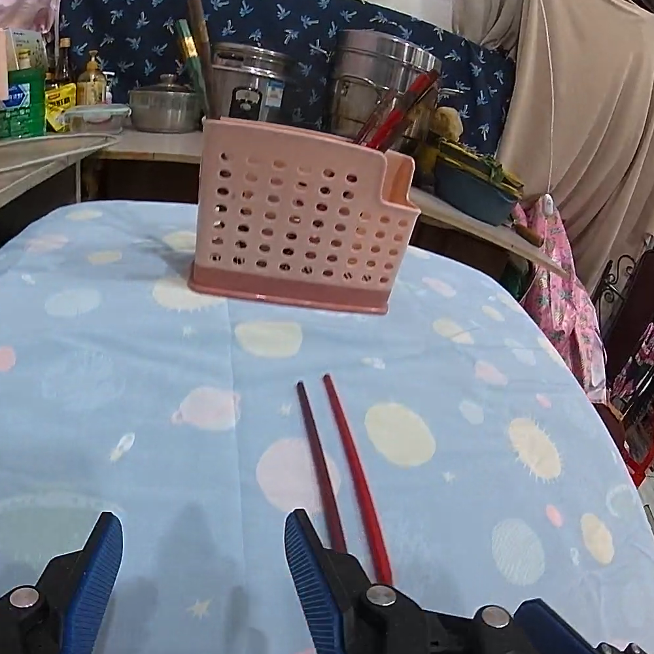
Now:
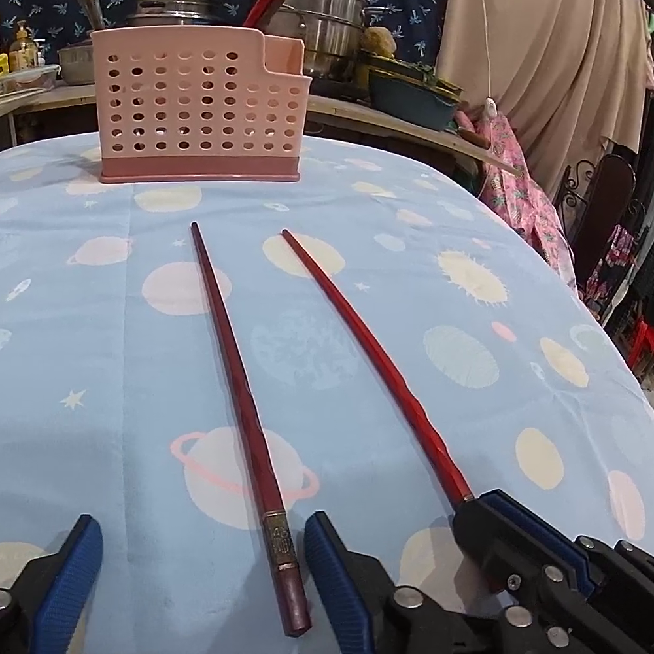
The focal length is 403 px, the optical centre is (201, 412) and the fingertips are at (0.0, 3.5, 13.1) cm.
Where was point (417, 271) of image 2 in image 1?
[492, 449]
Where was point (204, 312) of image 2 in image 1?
[317, 511]
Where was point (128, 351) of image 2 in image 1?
[249, 556]
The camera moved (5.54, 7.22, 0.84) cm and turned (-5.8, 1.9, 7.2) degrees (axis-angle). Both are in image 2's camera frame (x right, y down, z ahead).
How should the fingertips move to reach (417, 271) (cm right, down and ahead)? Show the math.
In image 1: (492, 449)
Lens distortion: too large to triangulate
Depth by eye ~ 23.1 cm
Right of the camera ~ 14.5 cm
Down from the camera ~ -9.5 cm
Offset = (right, down, depth) - fingertips = (14.5, -9.5, 23.1) - (0.0, 3.5, 13.1) = (14.5, -13.0, 10.0) cm
Would the fingertips close on that exact spot? no
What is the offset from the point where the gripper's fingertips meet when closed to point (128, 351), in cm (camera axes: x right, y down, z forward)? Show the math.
In image 1: (249, 556)
Lens distortion: small
With the camera's turn undone = (249, 556) rotated by (5.8, -1.9, -7.2) degrees = (249, 505)
Parallax in y = 505 - 351 = 154 px
Pixels from centre = 505 - 412 = 93 px
Depth = (focal length * move down - pixels from centre * move ahead) / parallax = (403 * 7.22 - 93 * 0.84) / 154 = (2909.66 - 78.12) / 154 = 2831.54 / 154 = 18.4 cm
Right of the camera = (x - centre x) * depth / focal length = (128 - 201) * 18.4 / 403 = -3.3 cm
Down from the camera = (y - centre y) * depth / focal length = (351 - 412) * 18.4 / 403 = -2.8 cm
Offset = (right, down, depth) - fingertips = (-3.3, -2.8, 18.4) - (0.0, 3.5, 13.1) = (-3.3, -6.3, 5.3) cm
Would the fingertips close on that exact spot? no
